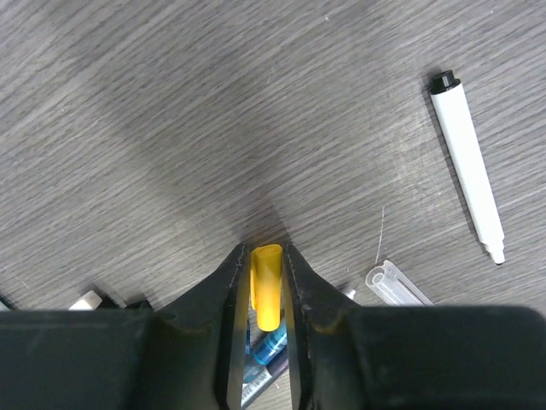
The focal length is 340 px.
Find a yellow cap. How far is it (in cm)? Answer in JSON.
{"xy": [266, 258], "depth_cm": 14.0}
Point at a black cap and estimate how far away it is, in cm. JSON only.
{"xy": [442, 81], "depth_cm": 11.2}
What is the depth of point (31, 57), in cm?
12.3
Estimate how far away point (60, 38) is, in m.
0.120
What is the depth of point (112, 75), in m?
0.124
